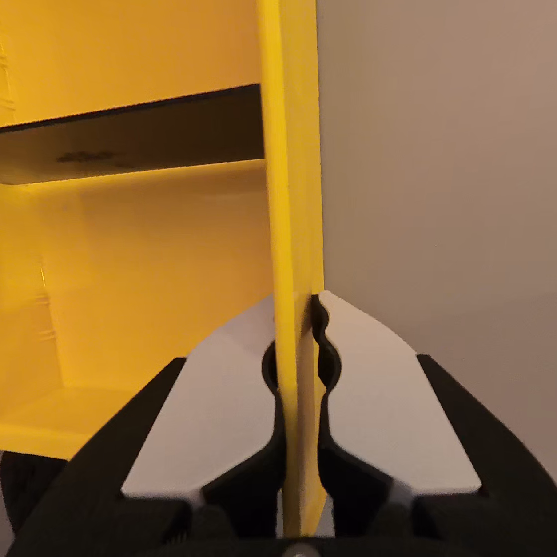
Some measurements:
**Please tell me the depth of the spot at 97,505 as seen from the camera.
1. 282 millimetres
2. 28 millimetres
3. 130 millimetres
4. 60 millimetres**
4

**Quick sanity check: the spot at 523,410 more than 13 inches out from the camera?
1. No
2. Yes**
1

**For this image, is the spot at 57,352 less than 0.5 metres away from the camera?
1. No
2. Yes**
2

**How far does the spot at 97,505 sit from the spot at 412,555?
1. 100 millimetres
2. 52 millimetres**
2

